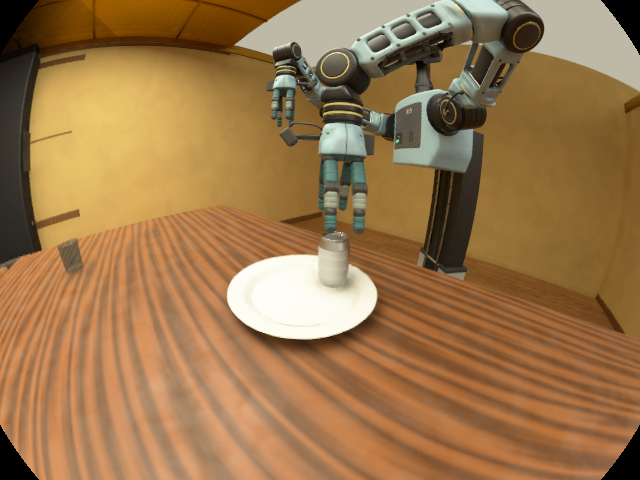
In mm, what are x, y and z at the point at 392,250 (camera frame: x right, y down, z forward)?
(1103, 160, 3267)

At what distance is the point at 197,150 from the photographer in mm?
2600

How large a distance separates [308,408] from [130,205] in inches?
122.52

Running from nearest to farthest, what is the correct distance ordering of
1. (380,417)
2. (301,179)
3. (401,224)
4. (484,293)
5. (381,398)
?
(380,417), (381,398), (484,293), (401,224), (301,179)

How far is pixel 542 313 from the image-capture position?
0.257 m

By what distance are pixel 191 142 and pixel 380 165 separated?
3145 millimetres

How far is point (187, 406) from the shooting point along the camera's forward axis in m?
0.145

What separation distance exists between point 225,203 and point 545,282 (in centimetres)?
522.2

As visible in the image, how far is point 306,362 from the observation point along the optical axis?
0.729ft

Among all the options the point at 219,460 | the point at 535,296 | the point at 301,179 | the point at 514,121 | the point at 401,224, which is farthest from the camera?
the point at 301,179

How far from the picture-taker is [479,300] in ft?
1.069

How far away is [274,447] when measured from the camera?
124 mm

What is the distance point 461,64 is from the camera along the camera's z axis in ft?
7.410

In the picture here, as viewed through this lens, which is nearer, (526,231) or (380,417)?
(380,417)

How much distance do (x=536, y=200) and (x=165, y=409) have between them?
3.966 metres

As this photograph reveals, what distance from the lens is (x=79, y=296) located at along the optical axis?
9.52 inches

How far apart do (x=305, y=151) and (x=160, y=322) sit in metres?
4.316

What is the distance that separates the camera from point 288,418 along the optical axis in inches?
6.07

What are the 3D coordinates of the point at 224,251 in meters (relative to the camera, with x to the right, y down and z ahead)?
(-0.228, 0.027, 0.499)

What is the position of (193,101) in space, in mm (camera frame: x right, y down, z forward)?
(-1732, -1896, 2293)

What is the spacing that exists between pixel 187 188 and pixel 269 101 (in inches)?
77.73

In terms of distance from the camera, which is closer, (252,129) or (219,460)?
(219,460)

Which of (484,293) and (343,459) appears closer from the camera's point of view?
(343,459)
